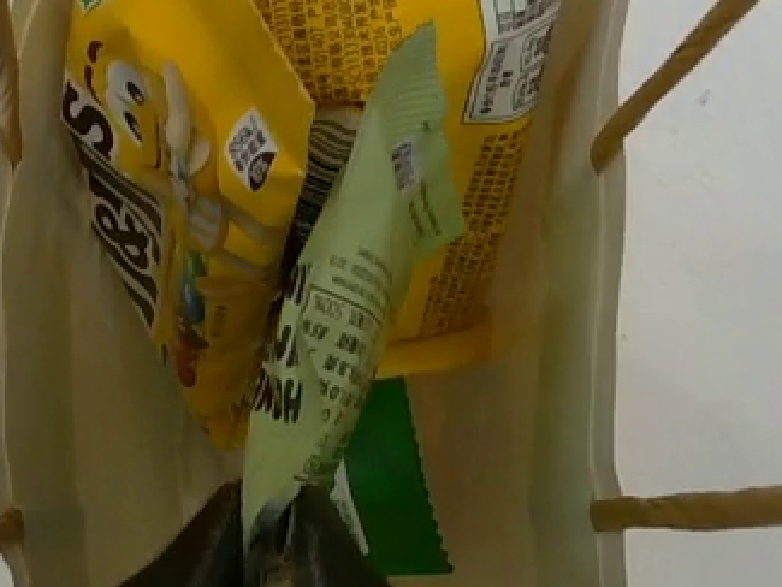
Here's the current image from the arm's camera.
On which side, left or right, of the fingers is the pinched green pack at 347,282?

Right.

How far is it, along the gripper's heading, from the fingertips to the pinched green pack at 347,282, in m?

0.010 m.

